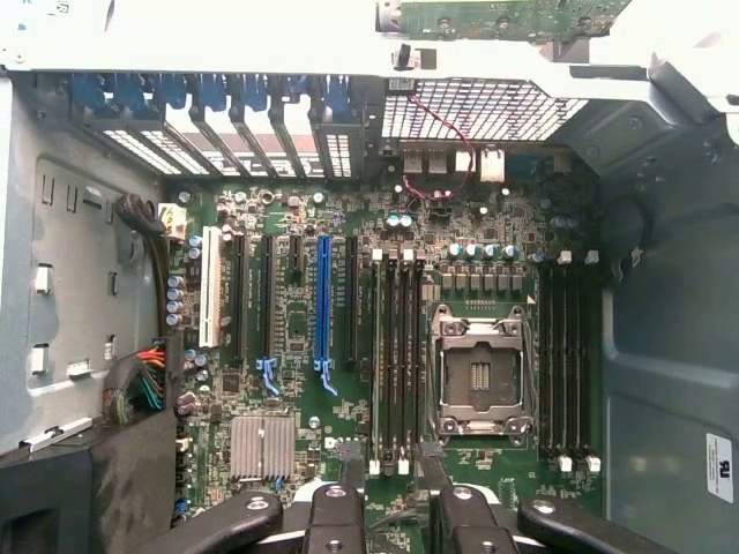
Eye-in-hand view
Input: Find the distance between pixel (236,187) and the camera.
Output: 34.3 centimetres from the camera.
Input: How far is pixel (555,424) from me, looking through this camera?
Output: I'd say 33.3 centimetres.
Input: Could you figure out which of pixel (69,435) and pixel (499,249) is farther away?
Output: That's pixel (499,249).
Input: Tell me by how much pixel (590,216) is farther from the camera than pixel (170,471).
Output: Depth difference is 4.6 centimetres.
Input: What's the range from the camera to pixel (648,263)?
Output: Maybe 29.1 centimetres.
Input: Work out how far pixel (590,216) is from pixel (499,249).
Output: Just about 7.5 centimetres.
